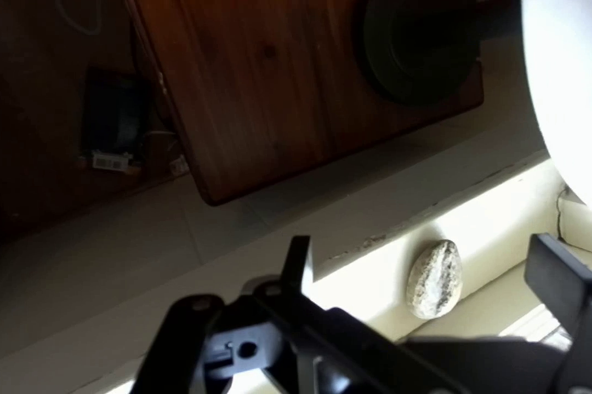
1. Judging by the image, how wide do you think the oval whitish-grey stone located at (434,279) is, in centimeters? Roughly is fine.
4 centimeters
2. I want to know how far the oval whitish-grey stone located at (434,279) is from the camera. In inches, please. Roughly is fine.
11 inches
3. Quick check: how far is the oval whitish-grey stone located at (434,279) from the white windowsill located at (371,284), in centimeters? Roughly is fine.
4 centimeters
